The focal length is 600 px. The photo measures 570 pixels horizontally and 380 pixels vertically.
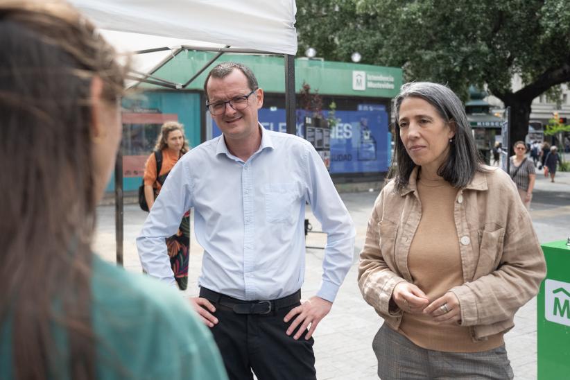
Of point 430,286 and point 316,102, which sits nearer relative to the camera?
point 430,286

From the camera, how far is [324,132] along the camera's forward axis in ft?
36.2

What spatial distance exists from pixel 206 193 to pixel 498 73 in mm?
18222

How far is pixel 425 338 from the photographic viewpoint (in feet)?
7.53

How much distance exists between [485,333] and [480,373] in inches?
6.0

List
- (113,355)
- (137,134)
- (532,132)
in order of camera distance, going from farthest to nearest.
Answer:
(532,132), (137,134), (113,355)

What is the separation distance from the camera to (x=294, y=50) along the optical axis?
3250mm

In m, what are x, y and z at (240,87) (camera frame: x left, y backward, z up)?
(0.20, -2.66, 0.45)

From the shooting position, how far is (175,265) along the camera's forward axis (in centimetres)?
620

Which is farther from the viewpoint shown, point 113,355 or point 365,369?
point 365,369

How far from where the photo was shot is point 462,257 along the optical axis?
2.24 meters

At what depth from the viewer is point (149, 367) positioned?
781 millimetres

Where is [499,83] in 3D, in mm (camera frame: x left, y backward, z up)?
(-7069, -19797, 3506)

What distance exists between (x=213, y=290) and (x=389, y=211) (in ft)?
2.76

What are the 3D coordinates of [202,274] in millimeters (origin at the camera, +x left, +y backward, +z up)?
(380, -2760, -390)

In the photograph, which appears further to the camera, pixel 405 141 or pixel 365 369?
pixel 365 369

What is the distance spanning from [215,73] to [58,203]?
6.47 ft

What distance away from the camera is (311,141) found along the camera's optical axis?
1085 centimetres

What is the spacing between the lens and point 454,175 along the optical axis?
2322 millimetres

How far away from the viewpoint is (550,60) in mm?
19391

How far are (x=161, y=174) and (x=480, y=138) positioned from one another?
1850 centimetres

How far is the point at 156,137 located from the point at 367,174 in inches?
280

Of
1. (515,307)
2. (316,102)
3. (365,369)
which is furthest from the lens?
(316,102)
